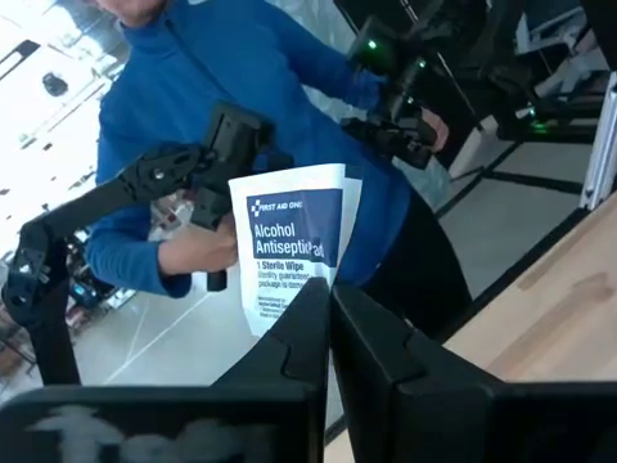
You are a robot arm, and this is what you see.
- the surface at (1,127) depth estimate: 312 centimeters.
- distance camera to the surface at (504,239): 183 centimeters.
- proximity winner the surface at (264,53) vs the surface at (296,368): The surface at (296,368).
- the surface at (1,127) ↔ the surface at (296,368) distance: 394 centimeters.
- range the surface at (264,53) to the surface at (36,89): 341 centimeters.
